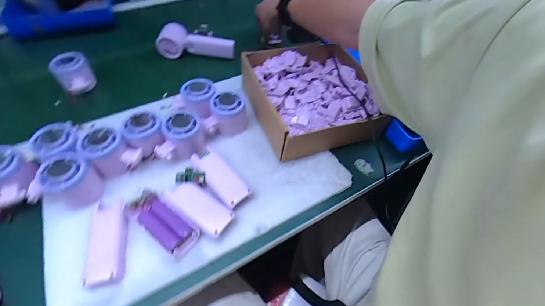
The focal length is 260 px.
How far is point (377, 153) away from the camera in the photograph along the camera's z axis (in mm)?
444

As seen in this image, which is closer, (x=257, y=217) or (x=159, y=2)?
(x=257, y=217)

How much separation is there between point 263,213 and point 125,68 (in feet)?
1.92

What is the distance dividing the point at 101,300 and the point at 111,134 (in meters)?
0.20

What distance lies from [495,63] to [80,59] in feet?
1.93

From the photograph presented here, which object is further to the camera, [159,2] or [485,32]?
[159,2]

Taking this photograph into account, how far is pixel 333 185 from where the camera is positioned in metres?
0.40

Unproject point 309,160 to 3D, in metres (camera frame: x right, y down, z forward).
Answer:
(0.060, 0.012, 0.425)

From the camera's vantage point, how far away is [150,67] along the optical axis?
0.69 meters

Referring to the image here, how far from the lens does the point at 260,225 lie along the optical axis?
0.35m

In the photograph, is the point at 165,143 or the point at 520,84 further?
the point at 165,143

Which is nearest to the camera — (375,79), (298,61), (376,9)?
(376,9)

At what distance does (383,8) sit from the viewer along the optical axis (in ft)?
1.04

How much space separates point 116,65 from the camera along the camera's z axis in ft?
2.25

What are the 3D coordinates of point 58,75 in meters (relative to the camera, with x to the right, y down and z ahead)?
(-0.377, -0.137, 0.463)

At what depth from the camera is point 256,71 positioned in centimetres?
45.1

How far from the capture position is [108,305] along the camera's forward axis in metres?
0.29

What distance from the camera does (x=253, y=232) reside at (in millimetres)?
349

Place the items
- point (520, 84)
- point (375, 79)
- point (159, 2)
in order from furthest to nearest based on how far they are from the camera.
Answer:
point (159, 2), point (375, 79), point (520, 84)

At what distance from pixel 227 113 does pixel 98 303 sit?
0.28 meters

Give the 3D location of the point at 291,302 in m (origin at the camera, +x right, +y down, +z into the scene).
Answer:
(0.041, 0.319, 0.559)

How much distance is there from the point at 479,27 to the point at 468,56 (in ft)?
0.08

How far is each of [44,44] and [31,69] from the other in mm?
85
